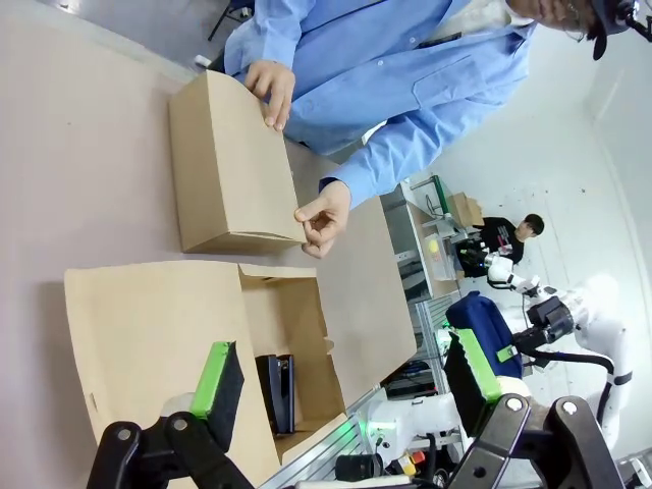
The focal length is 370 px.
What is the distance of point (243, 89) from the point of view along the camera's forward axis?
0.520 meters

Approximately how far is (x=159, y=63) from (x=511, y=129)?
305.6 cm

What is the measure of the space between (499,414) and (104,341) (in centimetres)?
29.6

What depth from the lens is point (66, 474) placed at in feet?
0.764

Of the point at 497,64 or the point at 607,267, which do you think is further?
the point at 607,267

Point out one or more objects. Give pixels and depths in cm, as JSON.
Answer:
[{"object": "black stapler", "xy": [274, 392], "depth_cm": 50.3}, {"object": "open box", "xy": [154, 315], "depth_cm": 30.9}]

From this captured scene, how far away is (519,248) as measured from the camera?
9.494 ft

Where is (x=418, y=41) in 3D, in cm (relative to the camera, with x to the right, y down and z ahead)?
(16.6, -37.5, 57.8)

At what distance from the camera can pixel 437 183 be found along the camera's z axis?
6.932 ft

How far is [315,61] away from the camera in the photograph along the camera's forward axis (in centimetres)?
62.8

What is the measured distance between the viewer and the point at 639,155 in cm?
219.2

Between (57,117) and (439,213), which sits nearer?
(57,117)

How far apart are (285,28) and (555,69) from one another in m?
2.888

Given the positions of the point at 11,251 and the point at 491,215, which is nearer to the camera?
the point at 11,251

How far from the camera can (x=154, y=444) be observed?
86mm

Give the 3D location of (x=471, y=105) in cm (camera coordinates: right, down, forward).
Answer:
(29.4, -29.2, 67.0)

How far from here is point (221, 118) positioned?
45.4cm

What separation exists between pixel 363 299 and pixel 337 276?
12.3 cm
